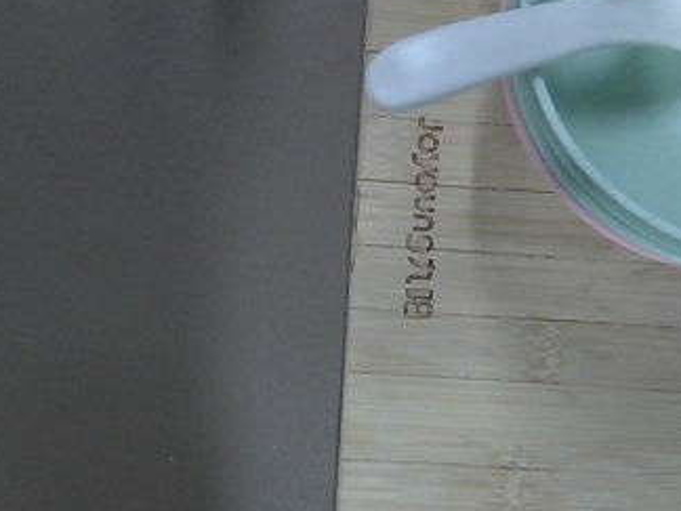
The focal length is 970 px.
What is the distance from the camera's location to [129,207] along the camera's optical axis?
0.35 metres

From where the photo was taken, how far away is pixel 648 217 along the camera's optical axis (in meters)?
0.24

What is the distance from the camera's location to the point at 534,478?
34.8cm

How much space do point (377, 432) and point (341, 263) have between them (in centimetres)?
6.1

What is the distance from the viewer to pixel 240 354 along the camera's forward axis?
0.35m

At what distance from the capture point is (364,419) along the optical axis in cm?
34.7

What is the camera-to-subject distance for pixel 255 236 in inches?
13.78

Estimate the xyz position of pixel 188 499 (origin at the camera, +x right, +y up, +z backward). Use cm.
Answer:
(-5.5, -8.7, -35.5)

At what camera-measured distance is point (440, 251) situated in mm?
343

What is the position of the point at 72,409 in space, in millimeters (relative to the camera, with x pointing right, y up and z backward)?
(-96, -55, -353)

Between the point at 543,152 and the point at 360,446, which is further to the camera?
the point at 360,446

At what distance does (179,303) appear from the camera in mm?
351

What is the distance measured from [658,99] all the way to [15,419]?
245 millimetres

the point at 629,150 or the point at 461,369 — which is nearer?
the point at 629,150

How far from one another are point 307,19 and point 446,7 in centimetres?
5.0

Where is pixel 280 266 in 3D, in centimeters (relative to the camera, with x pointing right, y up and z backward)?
(-2.1, -0.4, -35.1)

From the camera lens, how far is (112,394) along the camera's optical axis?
1.157ft

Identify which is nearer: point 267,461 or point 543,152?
point 543,152

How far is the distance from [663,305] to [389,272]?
9.8cm

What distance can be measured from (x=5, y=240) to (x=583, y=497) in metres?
0.23

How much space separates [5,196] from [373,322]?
0.14m
